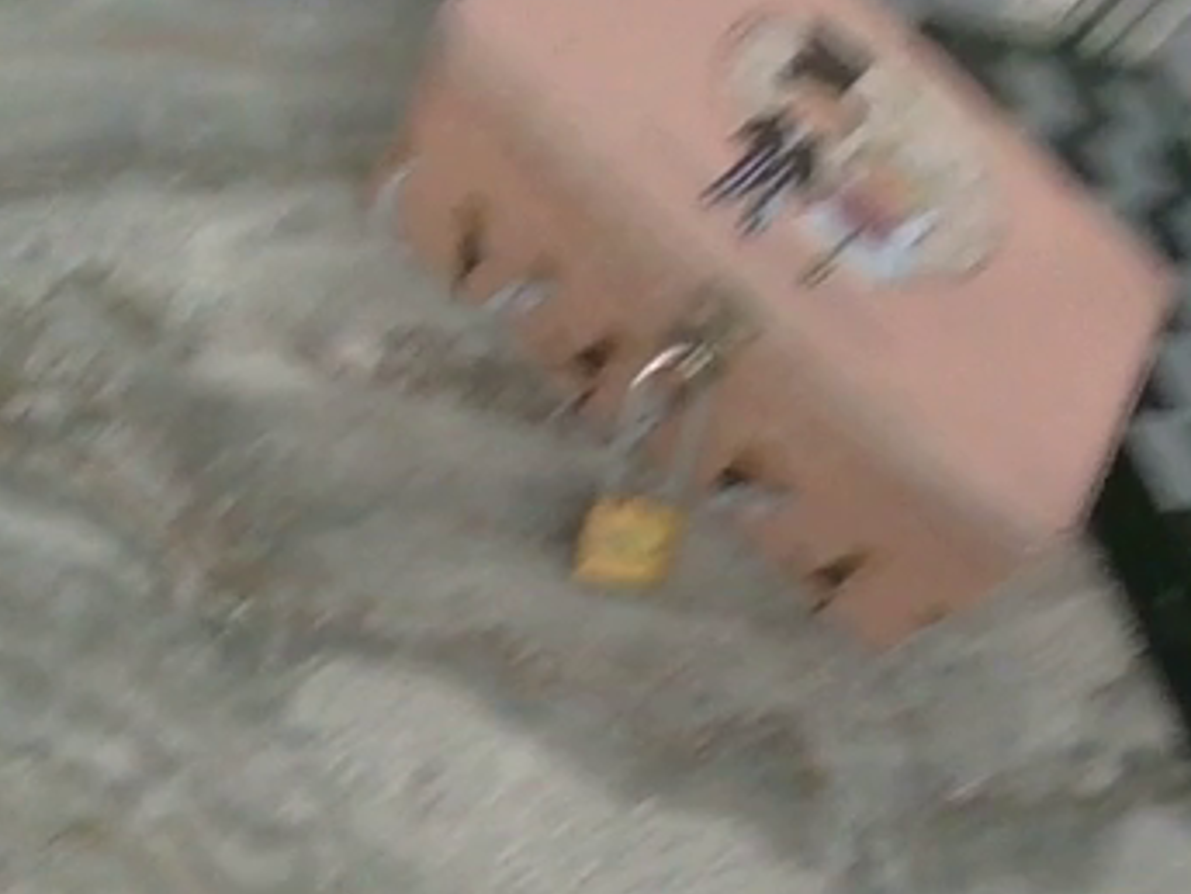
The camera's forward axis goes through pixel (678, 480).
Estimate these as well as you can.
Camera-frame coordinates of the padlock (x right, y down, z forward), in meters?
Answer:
(-0.013, 0.012, 0.413)
